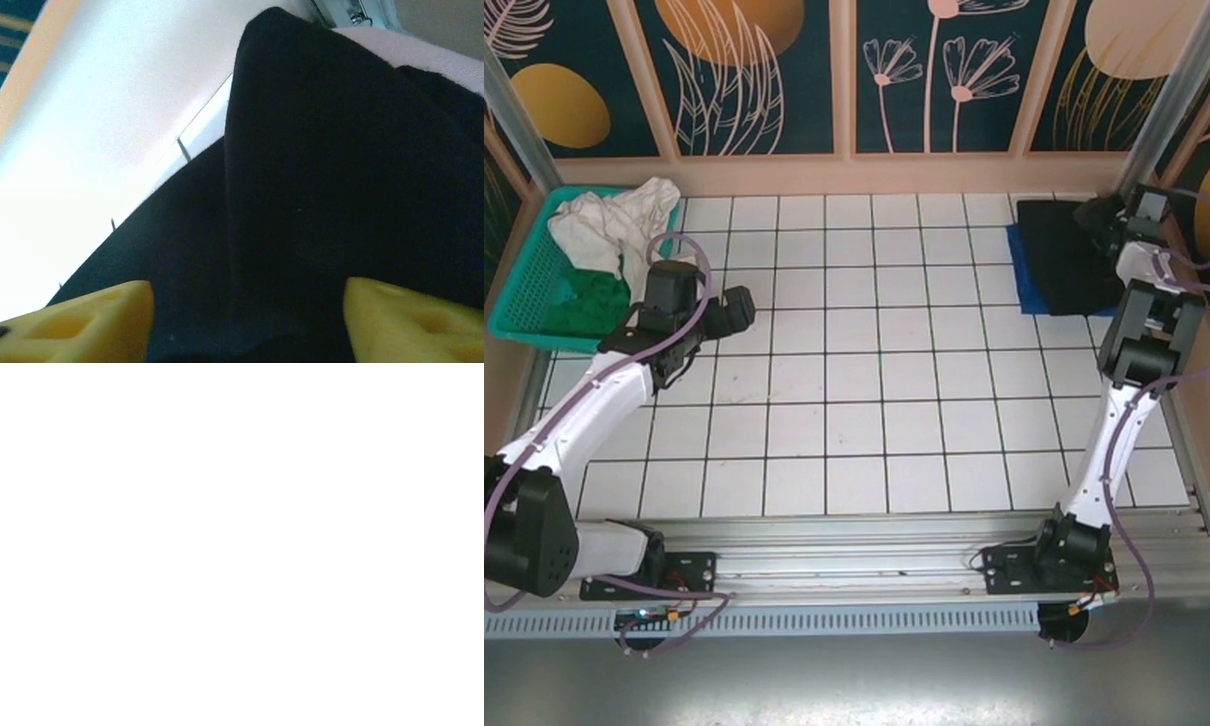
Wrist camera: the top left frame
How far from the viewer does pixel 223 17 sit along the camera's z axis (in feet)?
0.601

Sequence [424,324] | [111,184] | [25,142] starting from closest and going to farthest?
[424,324] < [25,142] < [111,184]

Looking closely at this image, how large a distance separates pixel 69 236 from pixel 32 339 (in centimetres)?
22.1

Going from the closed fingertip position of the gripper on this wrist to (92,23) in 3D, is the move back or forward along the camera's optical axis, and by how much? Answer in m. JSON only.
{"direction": "forward", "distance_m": 0.061}

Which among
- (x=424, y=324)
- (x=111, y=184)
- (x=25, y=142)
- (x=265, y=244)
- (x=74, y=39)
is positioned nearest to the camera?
(x=424, y=324)

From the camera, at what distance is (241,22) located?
19.0 cm

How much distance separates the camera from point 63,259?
27.0 cm

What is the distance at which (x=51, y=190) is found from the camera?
0.214 m

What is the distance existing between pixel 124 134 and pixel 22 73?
0.067 m

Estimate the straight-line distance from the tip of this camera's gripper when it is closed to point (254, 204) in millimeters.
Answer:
31

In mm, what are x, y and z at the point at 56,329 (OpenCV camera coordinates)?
(-44, 34, 70)

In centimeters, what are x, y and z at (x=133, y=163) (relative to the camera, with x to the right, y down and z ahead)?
(-8.4, -1.6, 23.0)

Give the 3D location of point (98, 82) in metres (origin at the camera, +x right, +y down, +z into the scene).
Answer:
(-0.085, -0.061, 0.176)

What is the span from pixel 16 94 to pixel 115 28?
0.213 feet

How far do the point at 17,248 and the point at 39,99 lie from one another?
138 millimetres

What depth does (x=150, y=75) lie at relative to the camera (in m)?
0.188

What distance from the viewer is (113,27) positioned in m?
0.160

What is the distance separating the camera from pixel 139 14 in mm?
161

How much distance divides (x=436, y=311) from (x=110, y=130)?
201 millimetres

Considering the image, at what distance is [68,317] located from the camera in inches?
2.76

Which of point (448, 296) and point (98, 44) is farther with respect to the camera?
point (98, 44)

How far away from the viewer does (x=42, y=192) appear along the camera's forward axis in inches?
8.32

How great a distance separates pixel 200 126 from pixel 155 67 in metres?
0.051

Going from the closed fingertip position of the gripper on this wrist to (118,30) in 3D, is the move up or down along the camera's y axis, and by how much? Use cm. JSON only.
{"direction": "up", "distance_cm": 11.9}

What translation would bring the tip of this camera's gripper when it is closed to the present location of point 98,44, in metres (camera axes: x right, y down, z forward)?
(-0.081, -0.111, 0.069)

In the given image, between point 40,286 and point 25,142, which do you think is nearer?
point 25,142

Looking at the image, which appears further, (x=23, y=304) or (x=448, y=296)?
(x=23, y=304)
